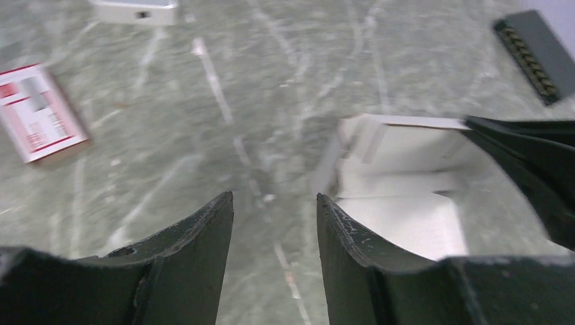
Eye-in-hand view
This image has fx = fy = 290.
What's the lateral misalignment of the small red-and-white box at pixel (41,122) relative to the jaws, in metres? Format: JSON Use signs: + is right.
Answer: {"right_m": -0.173}
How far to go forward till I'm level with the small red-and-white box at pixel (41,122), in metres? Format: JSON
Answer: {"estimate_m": 0.074}
